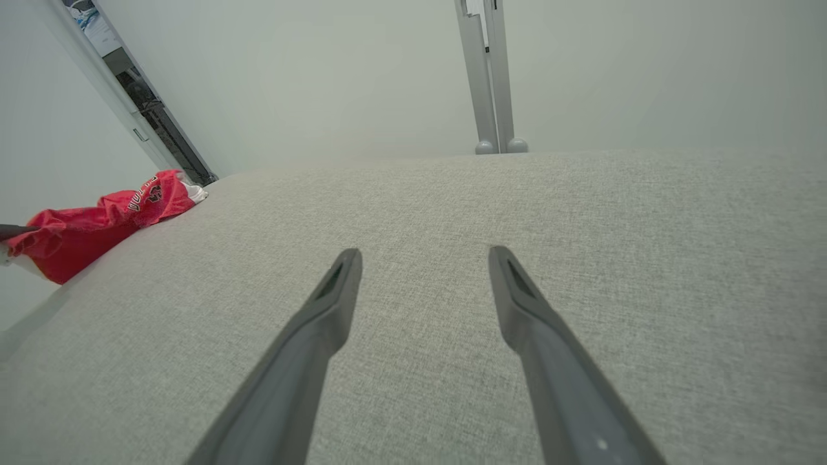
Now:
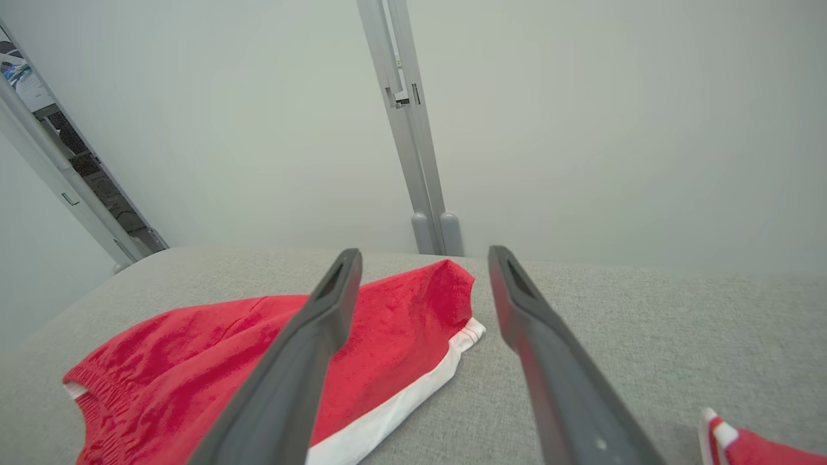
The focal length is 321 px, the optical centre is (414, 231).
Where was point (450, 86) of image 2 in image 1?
out of view
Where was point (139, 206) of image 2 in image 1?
[199, 150]
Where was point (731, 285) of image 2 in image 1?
out of view
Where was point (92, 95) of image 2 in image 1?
[156, 33]
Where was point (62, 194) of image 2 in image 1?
[133, 129]
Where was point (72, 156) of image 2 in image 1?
[139, 104]
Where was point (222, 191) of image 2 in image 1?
[280, 129]
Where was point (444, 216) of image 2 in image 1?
[513, 142]
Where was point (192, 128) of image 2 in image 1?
[253, 60]
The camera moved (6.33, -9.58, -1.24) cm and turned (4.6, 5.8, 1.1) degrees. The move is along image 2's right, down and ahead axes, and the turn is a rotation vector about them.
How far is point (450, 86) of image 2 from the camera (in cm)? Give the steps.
In image 1: out of view, so can't triangulate
Estimated depth ≈ 53.3 cm
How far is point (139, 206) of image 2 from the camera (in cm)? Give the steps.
In image 1: (199, 150)
Lens distortion: small
Corrected for the turn = (199, 150) rotated by (-4.6, -5.8, -1.1) degrees = (151, 176)
Disparity in y = 176 − 206 = -30 px
Pixels from centre = 176 − 231 = -55 px
Depth = (focal length × move down − pixels from centre × move ahead) / disparity = (321 × (-9.58) − (-55) × (-1.24)) / (-30) = (-3075.18 − 68.2) / (-30) = -3143.38 / (-30) = 104.8 cm
